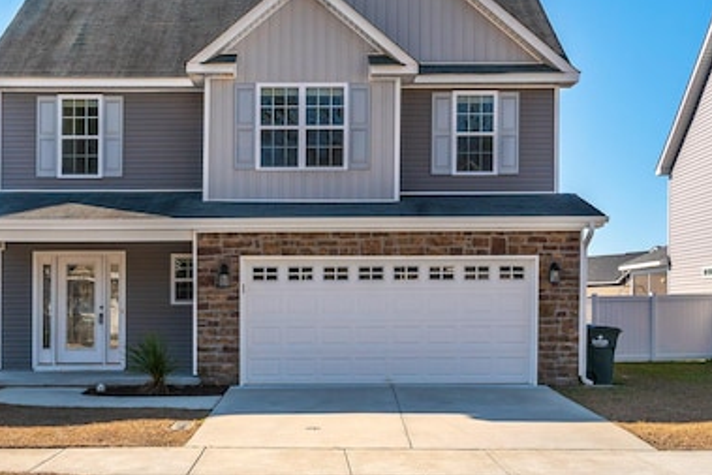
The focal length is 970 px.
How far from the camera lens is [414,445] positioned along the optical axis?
10.9m

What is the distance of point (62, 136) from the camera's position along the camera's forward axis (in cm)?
1845

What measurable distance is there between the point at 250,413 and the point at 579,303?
20.3ft

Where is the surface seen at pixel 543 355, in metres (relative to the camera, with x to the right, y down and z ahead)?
(3.15, 1.97, 16.34)

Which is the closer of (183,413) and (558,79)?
(183,413)

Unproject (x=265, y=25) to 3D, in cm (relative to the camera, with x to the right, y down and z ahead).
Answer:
(-162, -380, 1708)

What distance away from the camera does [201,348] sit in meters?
16.1

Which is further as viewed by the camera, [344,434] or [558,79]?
[558,79]

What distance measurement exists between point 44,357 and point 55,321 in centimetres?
69

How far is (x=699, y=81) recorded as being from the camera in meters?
25.9

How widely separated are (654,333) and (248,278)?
1117 centimetres

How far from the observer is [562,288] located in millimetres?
16299

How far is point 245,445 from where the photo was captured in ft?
35.6

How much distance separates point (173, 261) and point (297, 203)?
3027 mm

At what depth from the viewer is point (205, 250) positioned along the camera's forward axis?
1619 cm

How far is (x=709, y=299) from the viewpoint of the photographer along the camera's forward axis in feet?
78.1

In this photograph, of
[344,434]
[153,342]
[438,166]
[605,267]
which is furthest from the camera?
[605,267]

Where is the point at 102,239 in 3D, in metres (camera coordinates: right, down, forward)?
(-4.29, 0.03, 16.35)

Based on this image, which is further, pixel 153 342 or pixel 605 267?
pixel 605 267

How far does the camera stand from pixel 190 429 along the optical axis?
39.1 ft

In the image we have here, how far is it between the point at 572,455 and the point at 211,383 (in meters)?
7.33

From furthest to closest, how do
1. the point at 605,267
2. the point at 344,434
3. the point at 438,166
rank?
1. the point at 605,267
2. the point at 438,166
3. the point at 344,434

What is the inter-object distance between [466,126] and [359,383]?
538cm
